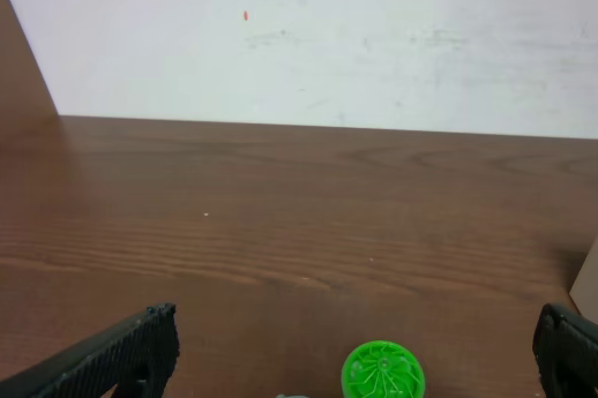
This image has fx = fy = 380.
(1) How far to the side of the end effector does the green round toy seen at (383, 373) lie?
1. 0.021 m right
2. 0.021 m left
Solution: 1
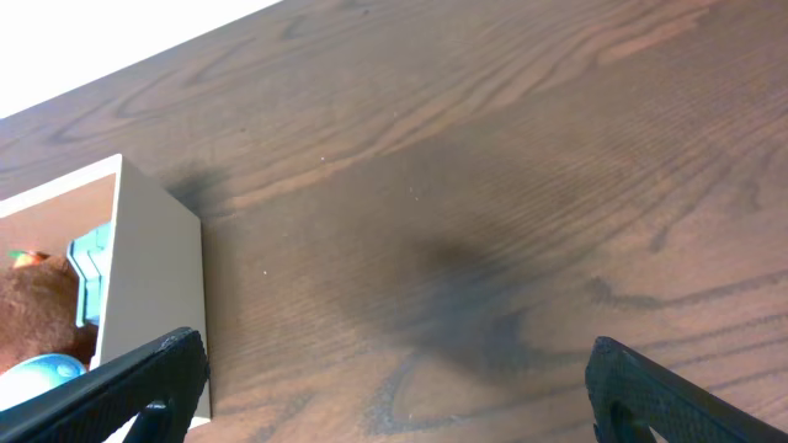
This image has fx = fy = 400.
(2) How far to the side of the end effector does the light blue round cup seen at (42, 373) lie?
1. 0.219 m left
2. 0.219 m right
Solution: 1
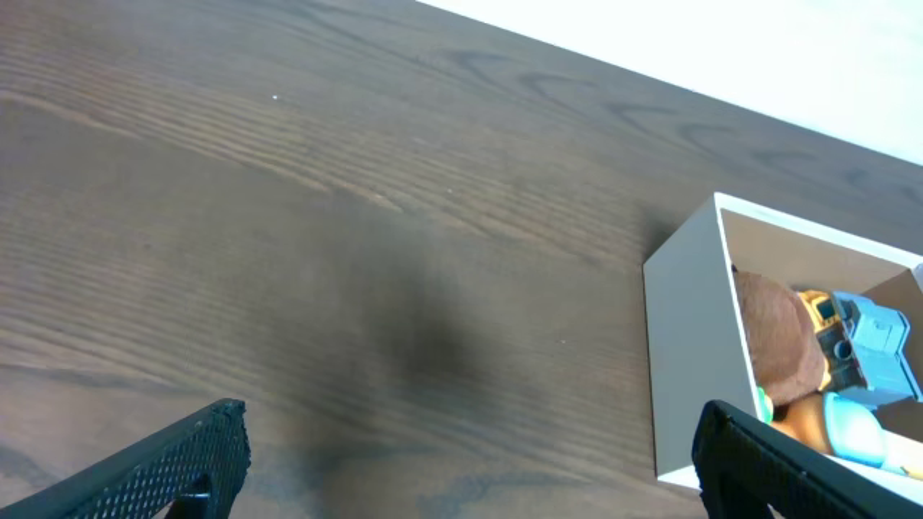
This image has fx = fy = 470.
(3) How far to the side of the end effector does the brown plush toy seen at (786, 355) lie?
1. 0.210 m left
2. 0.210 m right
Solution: 2
